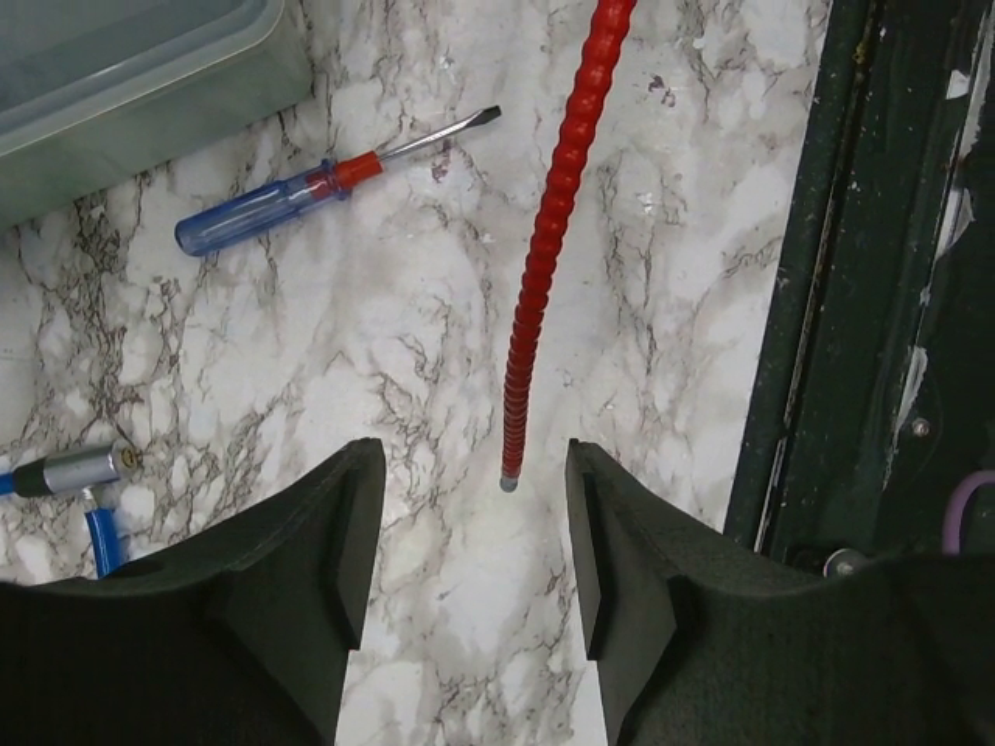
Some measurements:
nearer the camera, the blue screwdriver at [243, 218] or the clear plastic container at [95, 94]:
the clear plastic container
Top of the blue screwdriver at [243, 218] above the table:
0.8 in
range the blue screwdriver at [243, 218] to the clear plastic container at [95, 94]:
4.1 in
